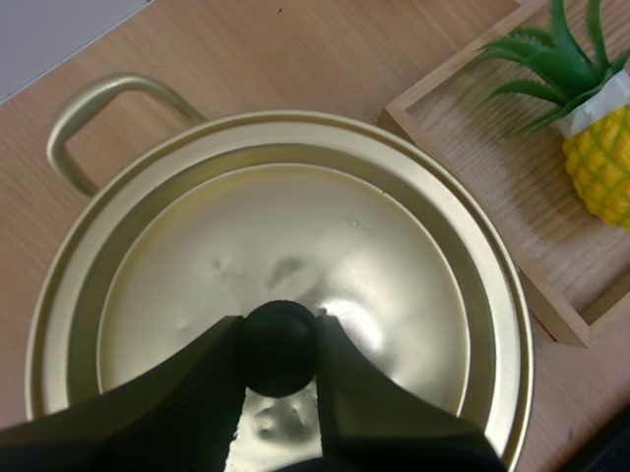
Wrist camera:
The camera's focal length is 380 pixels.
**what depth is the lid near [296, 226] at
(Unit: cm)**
I'd estimate 14.6 centimeters.

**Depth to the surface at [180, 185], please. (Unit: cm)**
14.8 centimeters from the camera.

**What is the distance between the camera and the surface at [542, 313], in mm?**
Maybe 205 millimeters.

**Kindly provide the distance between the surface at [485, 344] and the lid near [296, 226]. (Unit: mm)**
Just about 82 millimeters.

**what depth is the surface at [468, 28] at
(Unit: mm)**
237 millimeters.

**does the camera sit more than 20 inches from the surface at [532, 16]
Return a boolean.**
false

